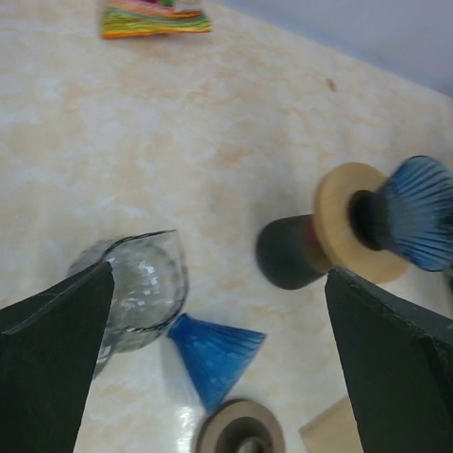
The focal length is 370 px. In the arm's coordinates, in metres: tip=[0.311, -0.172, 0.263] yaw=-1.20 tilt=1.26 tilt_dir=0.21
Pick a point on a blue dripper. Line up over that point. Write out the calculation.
Blue dripper: pixel (216, 353)
Spot straight below the gripper: (127, 315)
Offset right in the image ≈ 0.098 m
Offset up in the image ≈ -0.025 m
Image right, in the arm's axes = (cos(yaw), sin(yaw)) = (cos(-1.20), sin(-1.20)) = (0.362, -0.932)
Image up, in the arm's axes = (-sin(yaw), cos(yaw)) = (0.932, 0.362)
Move = offset right × image right + offset up × image up = 0.098 × (0.362, -0.932) + (-0.025) × (0.932, 0.362) = (0.012, -0.100) m
New position = tip + move = (0.311, -0.172) + (0.012, -0.100) = (0.323, -0.272) m
Length of the move = √(0.012² + (-0.100)²) = 0.101 m
Lined up already (within 0.02 m)? 0.101 ≥ 0.02, so no
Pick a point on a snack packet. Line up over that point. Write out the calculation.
Snack packet: pixel (126, 18)
Spot straight below the gripper: (127, 315)
Offset right in the image ≈ -0.018 m
Offset up in the image ≈ 0.353 m
Image right, in the arm's axes = (cos(yaw), sin(yaw)) = (cos(-1.20), sin(-1.20)) = (0.362, -0.932)
Image up, in the arm's axes = (-sin(yaw), cos(yaw)) = (0.932, 0.362)
Move = offset right × image right + offset up × image up = -0.018 × (0.362, -0.932) + 0.353 × (0.932, 0.362) = (0.322, 0.145) m
New position = tip + move = (0.311, -0.172) + (0.322, 0.145) = (0.633, -0.027) m
Length of the move = √(0.322² + 0.145²) = 0.353 m
Lined up already (within 0.02 m)? 0.353 ≥ 0.02, so no
